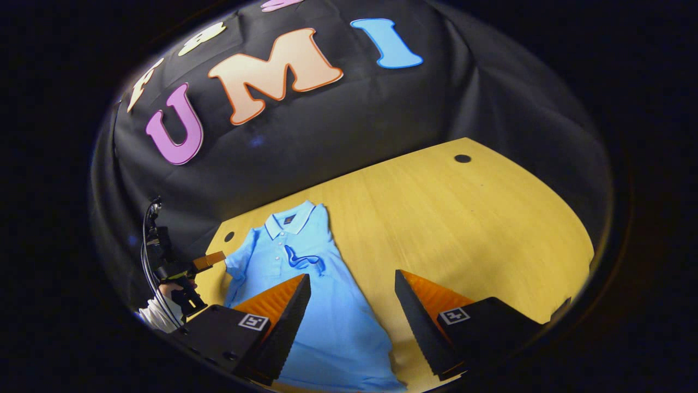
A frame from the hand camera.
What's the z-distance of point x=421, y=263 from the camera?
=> 250 millimeters.
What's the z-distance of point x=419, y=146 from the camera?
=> 573 millimeters.
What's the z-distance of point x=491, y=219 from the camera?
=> 252 millimeters.
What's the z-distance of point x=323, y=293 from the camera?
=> 259 millimeters.
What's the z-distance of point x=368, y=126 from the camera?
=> 497 millimeters.
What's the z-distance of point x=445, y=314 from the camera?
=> 65 millimeters.
